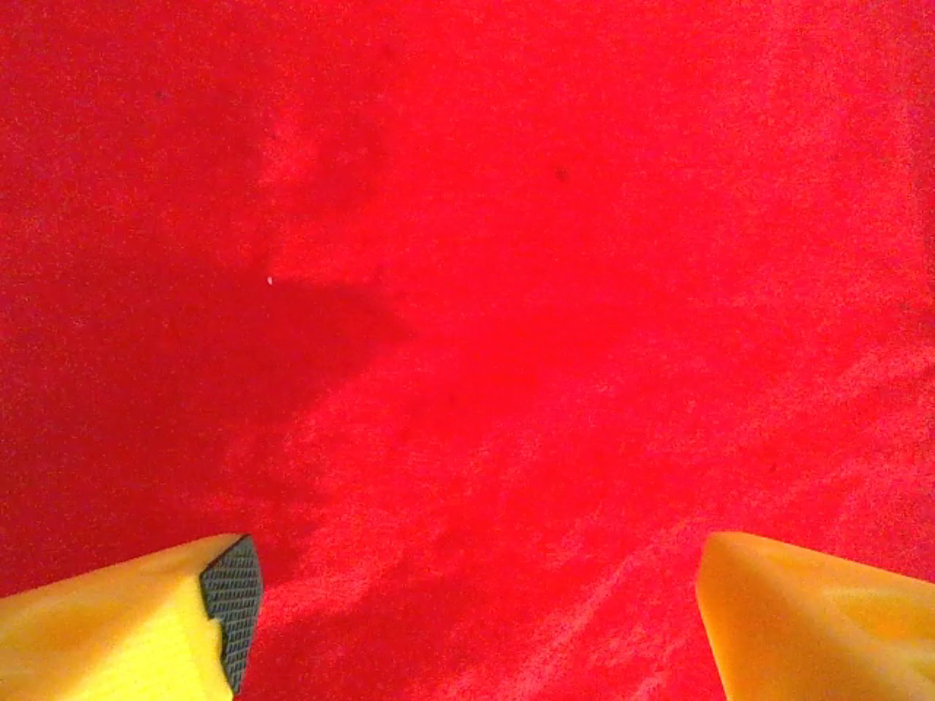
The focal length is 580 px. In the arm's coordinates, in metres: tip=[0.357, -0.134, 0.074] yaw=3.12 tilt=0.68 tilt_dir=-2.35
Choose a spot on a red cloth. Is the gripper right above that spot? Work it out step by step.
Red cloth: at (478, 305)
Where the gripper would land: (369, 498)
Error right in the picture ≈ 0.029 m
Error up in the picture ≈ 0.048 m
Picture right, in the arm's axes = (cos(yaw), sin(yaw)) = (cos(3.12), sin(3.12)) = (-1.000, 0.022)
Picture up, in the arm's axes = (-sin(yaw), cos(yaw)) = (-0.022, -1.000)
Move = error right × picture right + error up × picture up = 0.029 × (-1.000, 0.022) + 0.048 × (-0.022, -1.000) = (-0.030, -0.047) m
Target = tip + move = (0.357, -0.134) + (-0.030, -0.047) = (0.327, -0.181) m
Distance to move = √((-0.030)² + (-0.047)²) = 0.056 m
Lined up (within 0.02 m)? 0.056 ≥ 0.02, so no
